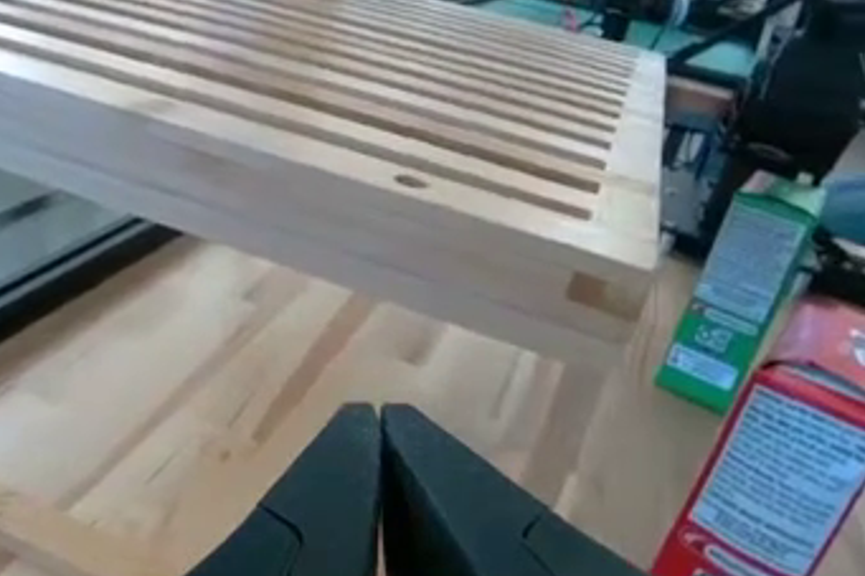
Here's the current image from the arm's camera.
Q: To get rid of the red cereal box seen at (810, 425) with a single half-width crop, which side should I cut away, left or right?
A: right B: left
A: A: right
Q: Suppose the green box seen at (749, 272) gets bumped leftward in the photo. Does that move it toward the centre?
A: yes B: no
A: A: yes
